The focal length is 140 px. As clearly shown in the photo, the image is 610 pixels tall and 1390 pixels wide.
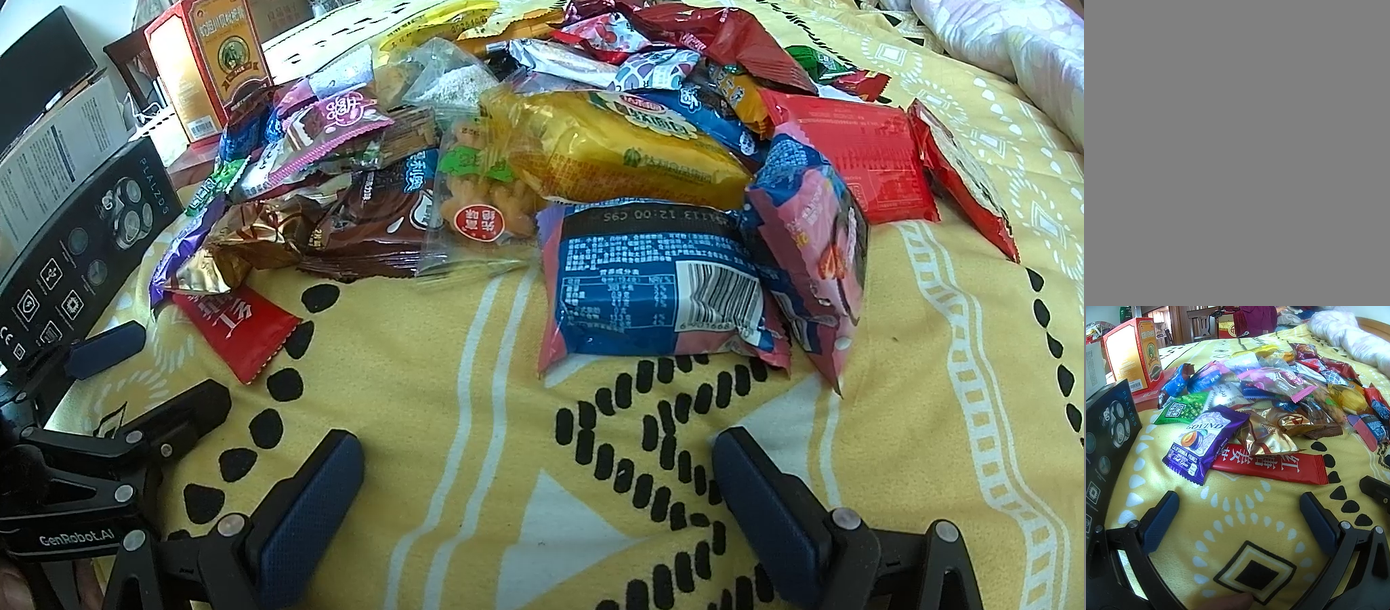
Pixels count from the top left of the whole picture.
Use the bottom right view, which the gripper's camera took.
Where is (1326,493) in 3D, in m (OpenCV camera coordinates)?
(0.072, 0.029, 0.099)

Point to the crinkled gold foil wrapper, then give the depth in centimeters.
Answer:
(1269, 436), 10.8 centimeters

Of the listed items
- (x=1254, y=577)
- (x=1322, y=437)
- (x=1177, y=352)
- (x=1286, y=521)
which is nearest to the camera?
(x=1254, y=577)

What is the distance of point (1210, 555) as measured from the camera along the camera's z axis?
0.07m

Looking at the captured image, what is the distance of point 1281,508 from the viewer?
0.09 m

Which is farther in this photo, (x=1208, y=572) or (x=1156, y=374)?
(x=1156, y=374)

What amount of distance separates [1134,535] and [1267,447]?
10.3 centimetres

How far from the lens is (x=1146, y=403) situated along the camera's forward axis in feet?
0.58

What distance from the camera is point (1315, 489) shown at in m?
0.10

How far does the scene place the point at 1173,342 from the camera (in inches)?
52.79

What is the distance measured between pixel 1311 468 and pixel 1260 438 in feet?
0.17

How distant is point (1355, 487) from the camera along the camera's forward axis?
0.10 metres

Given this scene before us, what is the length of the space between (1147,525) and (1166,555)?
30 mm

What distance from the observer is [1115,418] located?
0.10 meters

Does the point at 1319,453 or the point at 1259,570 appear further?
the point at 1319,453

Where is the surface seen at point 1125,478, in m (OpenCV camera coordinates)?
(-0.105, 0.019, 0.104)

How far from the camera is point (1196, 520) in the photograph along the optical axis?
8.6cm

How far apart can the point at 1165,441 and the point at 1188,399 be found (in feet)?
0.20
